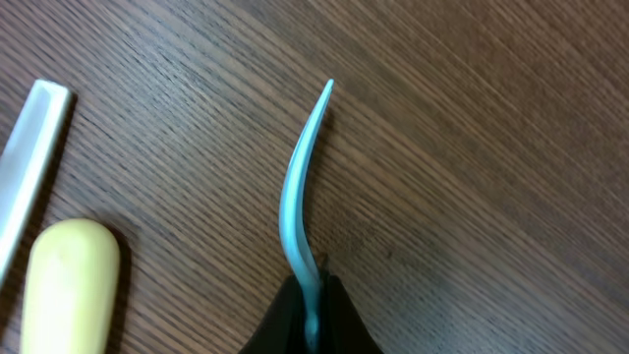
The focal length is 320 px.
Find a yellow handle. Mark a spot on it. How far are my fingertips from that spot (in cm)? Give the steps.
Where the fingertips would meet: at (312, 290), depth ≈ 9.5 cm
Yellow handle: at (75, 254), depth ≈ 8.8 cm
Forward = object depth - fingertip depth = 8.8 - 9.5 = -0.7 cm
Right of the fingertips ≈ -6.6 cm
Down from the fingertips ≈ -1.2 cm
Total distance = sqrt(forward^2 + right^2 + down^2) = sqrt((-0.7)^2 + (-6.6)^2 + (-1.2)^2) = 6.7 cm
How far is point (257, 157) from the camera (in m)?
0.103
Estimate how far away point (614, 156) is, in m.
0.126
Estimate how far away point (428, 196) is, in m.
0.113
